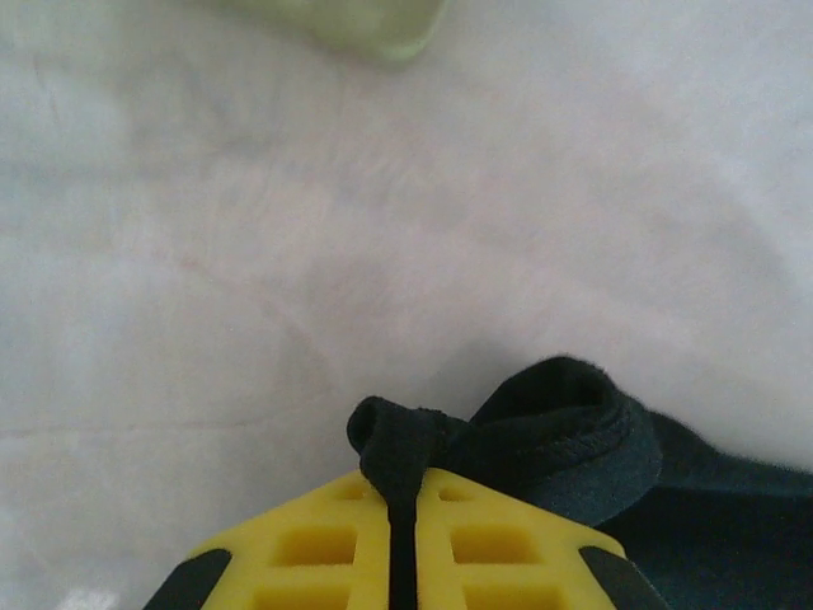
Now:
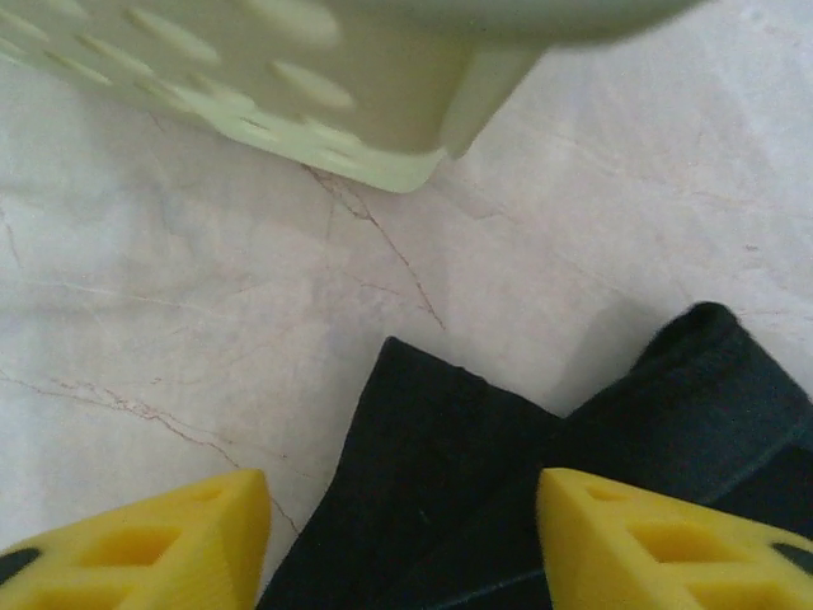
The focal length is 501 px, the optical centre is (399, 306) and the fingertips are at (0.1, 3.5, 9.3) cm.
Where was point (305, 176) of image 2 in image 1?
[319, 53]
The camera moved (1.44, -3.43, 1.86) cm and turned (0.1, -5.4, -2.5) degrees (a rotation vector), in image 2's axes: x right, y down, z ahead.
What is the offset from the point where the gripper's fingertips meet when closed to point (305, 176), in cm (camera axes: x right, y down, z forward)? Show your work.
In image 1: (319, 53)
Lens distortion: small
With the camera's turn undone = (319, 53) rotated by (-0.1, 5.4, 2.5) degrees = (378, 54)
Parallax in y = 54 − 176 = -122 px
Pixels from centre = 54 − 306 = -252 px
Depth = (focal length × move down − pixels from centre × move ahead) ÷ parallax = (501 × (-3.43) − (-252) × 1.86) ÷ (-122) = (-1718.43 − (-468.72)) ÷ (-122) = -1249.71 ÷ (-122) = 10.2 cm
Right of the camera = (x − centre x) × depth ÷ focal length = (305 − 399) × 10.2 ÷ 501 = -1.9 cm
Down from the camera = (y − centre y) × depth ÷ focal length = (176 − 306) × 10.2 ÷ 501 = -2.6 cm
From the fingertips = (right, down, depth) − fingertips = (-1.9, -2.6, 10.2) − (0.1, 3.5, 9.3) = (-2.0, -6.1, 0.9) cm
Is that point where the fingertips would close? no
